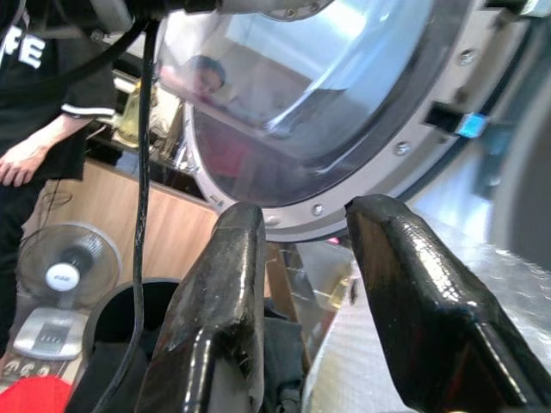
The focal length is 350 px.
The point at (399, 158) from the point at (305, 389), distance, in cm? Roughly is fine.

Roughly 27 cm.

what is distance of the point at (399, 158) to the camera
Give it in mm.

Roughly 269 mm from the viewpoint.

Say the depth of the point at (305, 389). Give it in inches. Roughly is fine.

Depth: 15 in.

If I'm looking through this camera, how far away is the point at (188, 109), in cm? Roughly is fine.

The point at (188, 109) sits about 52 cm away.

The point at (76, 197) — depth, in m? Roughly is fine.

Roughly 1.15 m.

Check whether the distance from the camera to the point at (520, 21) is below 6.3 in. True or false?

false

